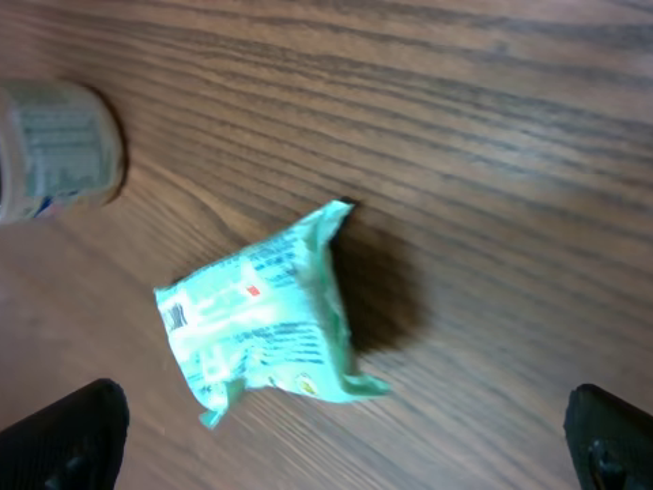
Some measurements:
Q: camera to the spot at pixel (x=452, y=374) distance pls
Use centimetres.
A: 17.3
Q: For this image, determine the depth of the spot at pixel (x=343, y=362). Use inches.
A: 6.3
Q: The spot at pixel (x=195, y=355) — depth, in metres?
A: 0.209
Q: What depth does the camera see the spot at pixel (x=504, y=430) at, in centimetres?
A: 16.8
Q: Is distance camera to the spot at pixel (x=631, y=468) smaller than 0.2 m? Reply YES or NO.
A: YES
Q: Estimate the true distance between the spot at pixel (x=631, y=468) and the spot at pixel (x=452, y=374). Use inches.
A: 4.1
